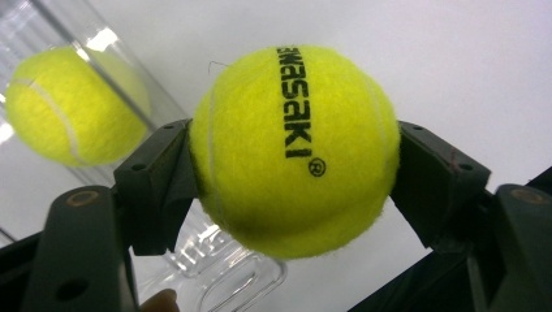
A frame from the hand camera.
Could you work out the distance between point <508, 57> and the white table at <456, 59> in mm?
about 42 millimetres

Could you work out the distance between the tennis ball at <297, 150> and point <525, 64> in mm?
about 254 millimetres

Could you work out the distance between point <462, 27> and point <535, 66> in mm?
about 70 millimetres

